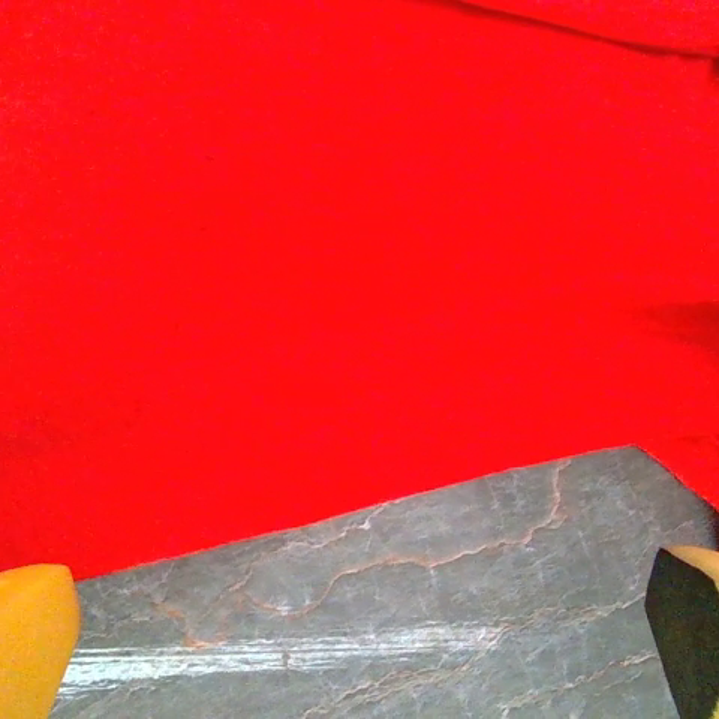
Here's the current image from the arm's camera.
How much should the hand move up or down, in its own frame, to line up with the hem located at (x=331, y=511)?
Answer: down: 2.6 inches
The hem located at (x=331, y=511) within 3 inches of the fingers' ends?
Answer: no
